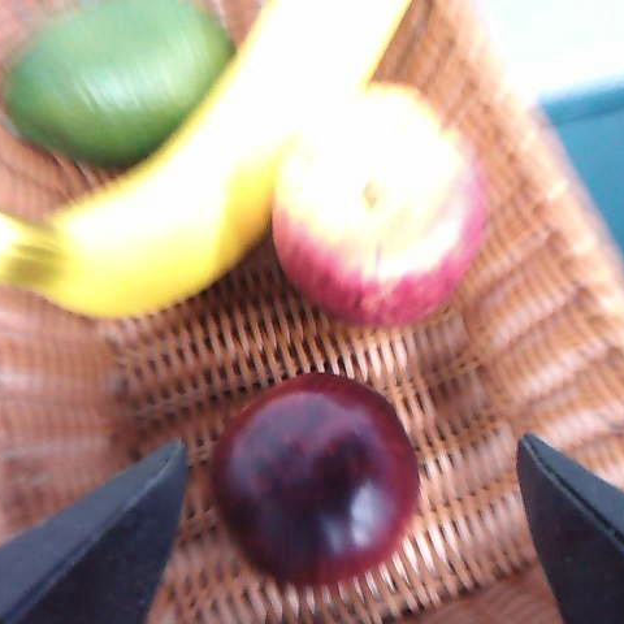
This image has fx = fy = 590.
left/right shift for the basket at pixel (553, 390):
Right 7 centimeters.
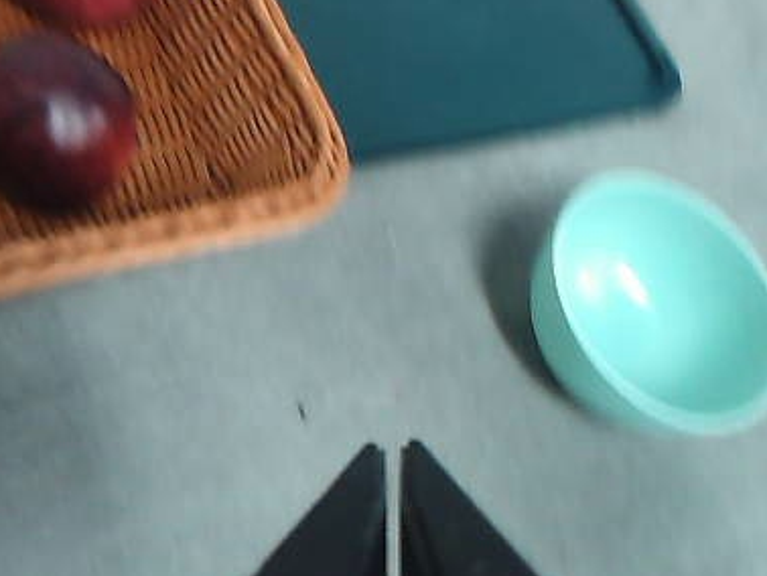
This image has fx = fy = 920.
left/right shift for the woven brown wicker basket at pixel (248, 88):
Left 6 centimeters.
